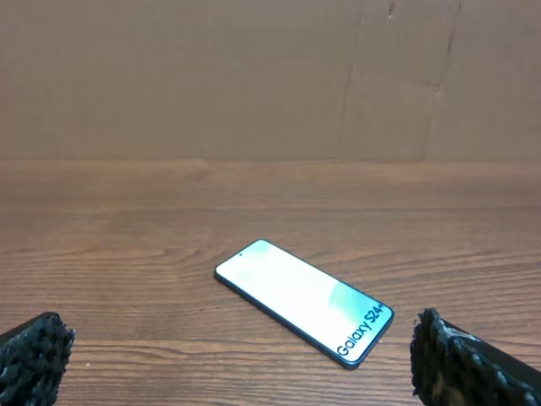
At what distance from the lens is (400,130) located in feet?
2.039

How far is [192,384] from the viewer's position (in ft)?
0.869

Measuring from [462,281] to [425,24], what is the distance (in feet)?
1.244

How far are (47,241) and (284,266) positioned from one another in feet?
0.902

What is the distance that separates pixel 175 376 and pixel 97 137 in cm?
45.4

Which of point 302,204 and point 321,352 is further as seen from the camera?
point 302,204

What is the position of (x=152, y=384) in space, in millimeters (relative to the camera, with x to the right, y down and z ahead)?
(-87, 134, 264)

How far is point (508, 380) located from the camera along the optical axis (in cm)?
6.7

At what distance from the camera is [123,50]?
52.8 cm

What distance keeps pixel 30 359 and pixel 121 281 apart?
0.299 metres

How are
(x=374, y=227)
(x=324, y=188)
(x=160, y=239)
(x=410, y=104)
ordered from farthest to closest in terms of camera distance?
1. (x=410, y=104)
2. (x=324, y=188)
3. (x=374, y=227)
4. (x=160, y=239)

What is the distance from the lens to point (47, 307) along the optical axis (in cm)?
32.1

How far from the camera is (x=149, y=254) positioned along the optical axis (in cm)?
39.6

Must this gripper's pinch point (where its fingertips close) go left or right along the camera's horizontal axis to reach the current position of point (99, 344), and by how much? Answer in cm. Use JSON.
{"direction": "left", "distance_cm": 13.3}

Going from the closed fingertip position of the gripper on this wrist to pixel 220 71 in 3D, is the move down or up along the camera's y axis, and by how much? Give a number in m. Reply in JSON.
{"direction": "up", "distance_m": 0.234}

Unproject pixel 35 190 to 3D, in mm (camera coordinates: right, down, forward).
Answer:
(-345, -19, 512)

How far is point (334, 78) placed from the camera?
0.571 m

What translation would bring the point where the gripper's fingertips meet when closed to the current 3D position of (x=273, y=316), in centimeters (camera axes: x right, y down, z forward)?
(0.9, 6.6, 22.7)

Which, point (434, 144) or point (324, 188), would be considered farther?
point (434, 144)

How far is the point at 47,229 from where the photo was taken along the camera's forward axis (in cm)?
42.9

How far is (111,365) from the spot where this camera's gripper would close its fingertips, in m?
0.233

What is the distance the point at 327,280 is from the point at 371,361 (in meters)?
0.085

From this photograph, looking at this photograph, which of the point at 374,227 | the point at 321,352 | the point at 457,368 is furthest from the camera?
the point at 374,227

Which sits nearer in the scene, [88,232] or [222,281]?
[222,281]

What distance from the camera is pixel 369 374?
0.283 meters

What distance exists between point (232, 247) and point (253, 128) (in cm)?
25.5

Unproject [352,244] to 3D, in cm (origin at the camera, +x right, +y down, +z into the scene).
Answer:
(9.3, 4.7, 42.9)
